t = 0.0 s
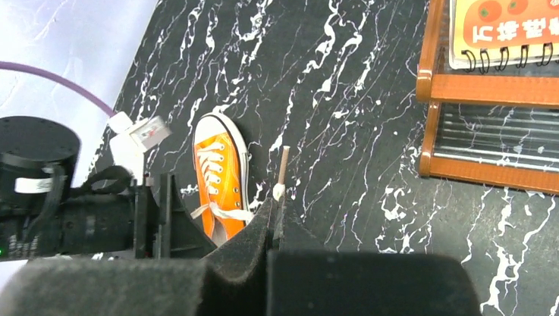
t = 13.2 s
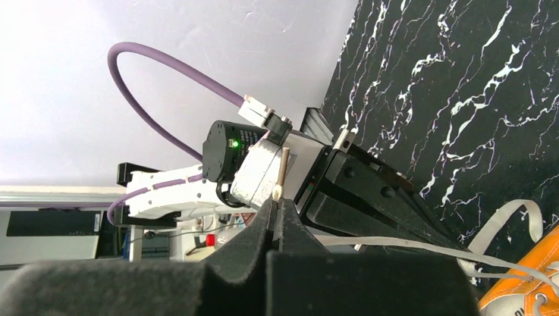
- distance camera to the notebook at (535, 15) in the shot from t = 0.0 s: 223 mm
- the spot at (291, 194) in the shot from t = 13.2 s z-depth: 243 mm
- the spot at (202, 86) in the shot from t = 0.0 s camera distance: 579 mm
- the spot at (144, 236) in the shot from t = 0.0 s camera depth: 309 mm
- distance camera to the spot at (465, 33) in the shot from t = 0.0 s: 242 mm
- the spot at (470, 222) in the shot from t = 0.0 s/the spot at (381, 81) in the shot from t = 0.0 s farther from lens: the spot at (381, 81) in the shot from t = 0.0 s
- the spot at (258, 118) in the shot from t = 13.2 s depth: 213 mm
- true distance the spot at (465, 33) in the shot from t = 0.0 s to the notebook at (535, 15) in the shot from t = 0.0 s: 44 mm
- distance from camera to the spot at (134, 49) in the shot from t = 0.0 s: 683 mm
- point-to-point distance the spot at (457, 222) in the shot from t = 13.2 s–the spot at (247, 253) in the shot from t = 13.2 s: 422 mm
